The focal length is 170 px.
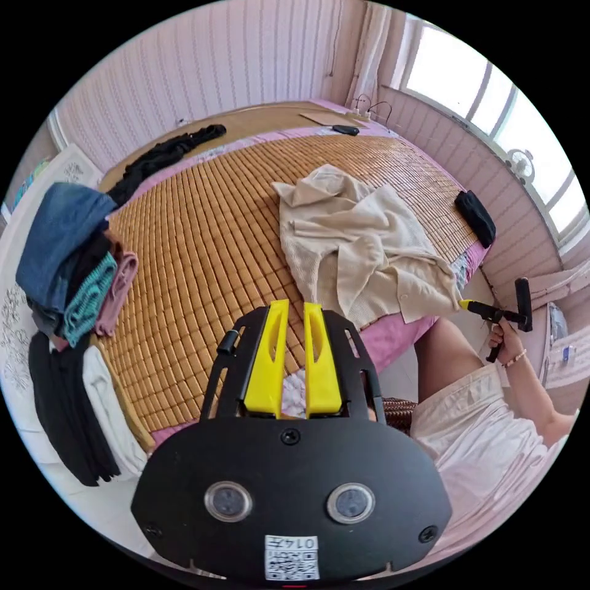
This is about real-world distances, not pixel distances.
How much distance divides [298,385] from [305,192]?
1.663 ft

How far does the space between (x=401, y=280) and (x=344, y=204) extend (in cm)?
27.3

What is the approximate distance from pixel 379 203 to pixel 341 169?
0.766ft

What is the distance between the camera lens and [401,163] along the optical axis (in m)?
0.632

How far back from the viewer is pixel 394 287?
0.382m

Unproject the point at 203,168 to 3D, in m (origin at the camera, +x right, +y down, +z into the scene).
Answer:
(-0.394, -0.554, 0.530)

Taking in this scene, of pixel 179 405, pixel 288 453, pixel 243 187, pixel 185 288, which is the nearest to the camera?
pixel 288 453

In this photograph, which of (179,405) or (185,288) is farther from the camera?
(185,288)

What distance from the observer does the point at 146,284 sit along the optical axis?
361 mm

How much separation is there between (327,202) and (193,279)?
0.424m

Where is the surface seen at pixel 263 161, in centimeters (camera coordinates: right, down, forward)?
(-13.4, -54.5, 54.3)

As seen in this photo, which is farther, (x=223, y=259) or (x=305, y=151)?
(x=305, y=151)

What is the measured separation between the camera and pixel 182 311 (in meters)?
0.344

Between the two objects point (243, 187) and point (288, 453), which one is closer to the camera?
point (288, 453)

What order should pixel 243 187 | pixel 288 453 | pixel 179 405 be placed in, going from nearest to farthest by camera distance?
pixel 288 453
pixel 179 405
pixel 243 187

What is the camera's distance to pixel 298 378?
322 millimetres

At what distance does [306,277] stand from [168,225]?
47.1cm

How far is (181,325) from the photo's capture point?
33.3 cm

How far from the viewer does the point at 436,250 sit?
450 millimetres

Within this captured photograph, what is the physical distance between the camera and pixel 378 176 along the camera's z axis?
55.8cm

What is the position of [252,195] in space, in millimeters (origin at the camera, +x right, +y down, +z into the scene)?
(-141, -330, 472)

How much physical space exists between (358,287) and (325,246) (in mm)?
129

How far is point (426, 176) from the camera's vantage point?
0.627 metres
